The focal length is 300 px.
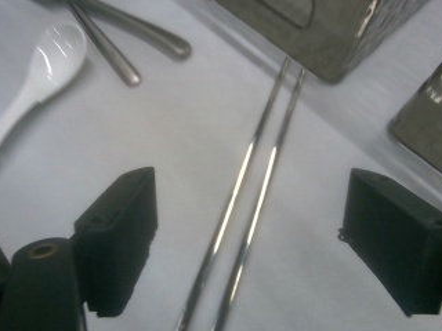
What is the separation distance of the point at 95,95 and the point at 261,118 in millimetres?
127

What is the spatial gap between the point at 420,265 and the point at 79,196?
7.50 inches

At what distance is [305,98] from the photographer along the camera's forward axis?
22.3 centimetres

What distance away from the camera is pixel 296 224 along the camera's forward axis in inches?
7.38

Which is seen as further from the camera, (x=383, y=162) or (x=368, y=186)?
(x=383, y=162)

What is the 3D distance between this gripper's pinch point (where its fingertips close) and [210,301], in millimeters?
94

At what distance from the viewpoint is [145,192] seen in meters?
0.088

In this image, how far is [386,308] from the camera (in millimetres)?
168

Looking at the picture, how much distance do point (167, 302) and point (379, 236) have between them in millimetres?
130

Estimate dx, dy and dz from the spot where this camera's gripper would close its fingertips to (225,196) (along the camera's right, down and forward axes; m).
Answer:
(-0.007, 0.014, 0.083)

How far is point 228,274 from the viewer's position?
17.7 cm

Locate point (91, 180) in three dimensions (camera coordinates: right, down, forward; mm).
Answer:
(-87, 10, 203)

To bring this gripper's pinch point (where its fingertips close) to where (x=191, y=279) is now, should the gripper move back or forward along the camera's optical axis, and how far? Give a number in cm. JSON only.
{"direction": "forward", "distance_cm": 6.4}

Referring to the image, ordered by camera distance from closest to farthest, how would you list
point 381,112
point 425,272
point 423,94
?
1. point 425,272
2. point 423,94
3. point 381,112

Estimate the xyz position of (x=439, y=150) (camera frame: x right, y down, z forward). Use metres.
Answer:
(0.137, -0.009, 0.185)

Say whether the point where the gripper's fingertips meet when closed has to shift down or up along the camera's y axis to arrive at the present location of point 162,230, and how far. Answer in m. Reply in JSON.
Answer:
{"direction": "down", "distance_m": 0.034}

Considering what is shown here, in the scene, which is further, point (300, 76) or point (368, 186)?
point (300, 76)

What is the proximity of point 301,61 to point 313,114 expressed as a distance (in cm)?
4.6

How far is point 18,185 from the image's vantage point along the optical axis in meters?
0.202

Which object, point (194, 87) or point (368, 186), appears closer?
point (368, 186)

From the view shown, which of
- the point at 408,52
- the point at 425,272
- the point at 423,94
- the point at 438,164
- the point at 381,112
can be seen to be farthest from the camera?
the point at 408,52

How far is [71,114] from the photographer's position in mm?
223

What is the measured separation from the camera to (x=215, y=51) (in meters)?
0.243

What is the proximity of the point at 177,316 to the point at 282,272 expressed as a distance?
65 millimetres

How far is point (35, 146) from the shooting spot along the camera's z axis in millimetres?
214

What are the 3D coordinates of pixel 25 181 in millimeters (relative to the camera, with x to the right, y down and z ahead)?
(-133, 11, 203)

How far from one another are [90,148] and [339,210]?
0.173 meters
